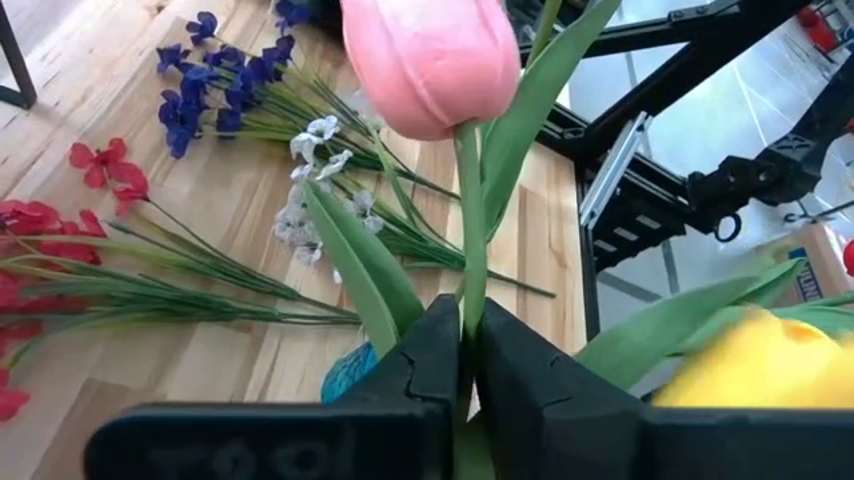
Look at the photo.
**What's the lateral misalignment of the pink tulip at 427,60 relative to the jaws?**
Left by 11 mm

